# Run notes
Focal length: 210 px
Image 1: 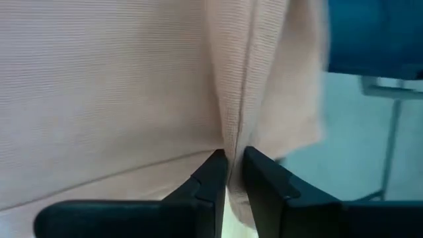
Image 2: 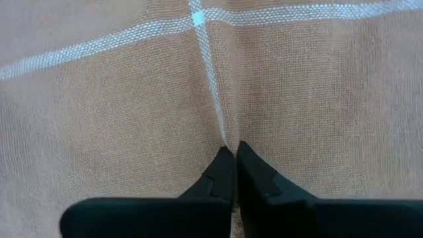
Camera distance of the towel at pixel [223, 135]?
10.7 cm

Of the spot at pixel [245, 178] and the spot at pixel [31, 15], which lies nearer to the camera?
the spot at pixel [245, 178]

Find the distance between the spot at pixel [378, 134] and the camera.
10.1 cm

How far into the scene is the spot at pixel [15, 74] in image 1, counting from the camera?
9.0 cm

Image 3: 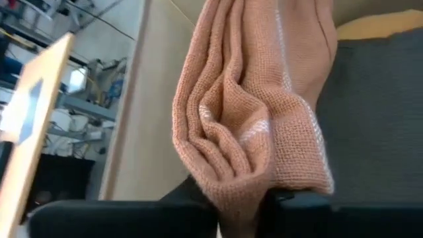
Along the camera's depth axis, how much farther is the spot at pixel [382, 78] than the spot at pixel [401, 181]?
3.1 cm

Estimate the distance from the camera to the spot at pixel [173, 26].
24.8 cm

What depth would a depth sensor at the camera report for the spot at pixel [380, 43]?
20.3 cm

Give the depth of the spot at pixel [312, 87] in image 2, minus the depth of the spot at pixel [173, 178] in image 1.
-2.9 cm

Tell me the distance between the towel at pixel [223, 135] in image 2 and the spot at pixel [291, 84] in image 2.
4.1 cm

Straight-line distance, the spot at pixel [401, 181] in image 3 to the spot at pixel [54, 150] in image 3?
299.3 cm

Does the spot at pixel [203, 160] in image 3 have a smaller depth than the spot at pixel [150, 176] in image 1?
yes

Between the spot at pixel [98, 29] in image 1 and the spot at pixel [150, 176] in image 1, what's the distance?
8.2 cm

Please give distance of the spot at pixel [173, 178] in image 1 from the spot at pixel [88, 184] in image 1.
4.6 cm

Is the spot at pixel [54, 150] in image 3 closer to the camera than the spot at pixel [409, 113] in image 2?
no

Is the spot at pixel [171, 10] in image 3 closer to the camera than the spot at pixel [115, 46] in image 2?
no

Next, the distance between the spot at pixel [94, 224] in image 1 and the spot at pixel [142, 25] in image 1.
9.7 cm

